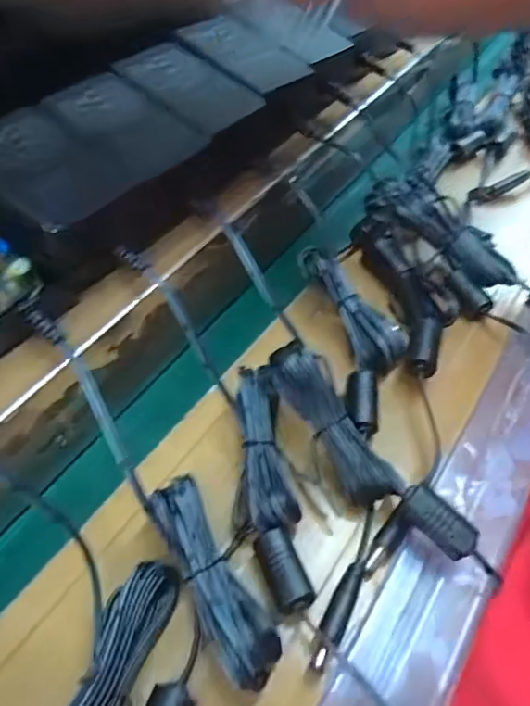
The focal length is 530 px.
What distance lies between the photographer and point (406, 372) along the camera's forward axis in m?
0.26

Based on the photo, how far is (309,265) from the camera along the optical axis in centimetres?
27.2

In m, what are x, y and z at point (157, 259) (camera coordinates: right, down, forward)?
(-0.046, -0.040, 0.225)

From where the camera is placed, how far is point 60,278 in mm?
215

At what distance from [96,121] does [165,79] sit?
47mm

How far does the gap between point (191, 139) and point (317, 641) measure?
0.673ft

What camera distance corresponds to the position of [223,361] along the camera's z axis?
0.28 metres

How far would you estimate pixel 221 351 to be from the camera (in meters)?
0.28

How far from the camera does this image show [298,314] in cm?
28.3

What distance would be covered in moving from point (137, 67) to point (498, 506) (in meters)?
0.25

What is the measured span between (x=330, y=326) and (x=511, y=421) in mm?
98

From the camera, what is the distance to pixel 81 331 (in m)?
0.20

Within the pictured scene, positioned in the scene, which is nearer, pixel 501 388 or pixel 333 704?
pixel 333 704

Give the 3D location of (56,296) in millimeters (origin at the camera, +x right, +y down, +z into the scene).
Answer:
(-82, -22, 210)

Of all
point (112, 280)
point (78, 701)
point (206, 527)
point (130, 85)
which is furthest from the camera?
point (130, 85)

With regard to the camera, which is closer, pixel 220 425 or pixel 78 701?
pixel 78 701

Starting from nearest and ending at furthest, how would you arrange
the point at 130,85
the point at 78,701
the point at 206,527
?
the point at 78,701 → the point at 206,527 → the point at 130,85

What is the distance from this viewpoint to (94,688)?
161mm

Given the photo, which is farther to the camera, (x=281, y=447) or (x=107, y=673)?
(x=281, y=447)

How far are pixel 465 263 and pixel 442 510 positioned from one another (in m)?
0.15

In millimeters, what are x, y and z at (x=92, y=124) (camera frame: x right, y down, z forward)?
(-74, -98, 227)

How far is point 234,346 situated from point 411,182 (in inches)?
5.63

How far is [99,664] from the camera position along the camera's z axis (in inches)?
6.51
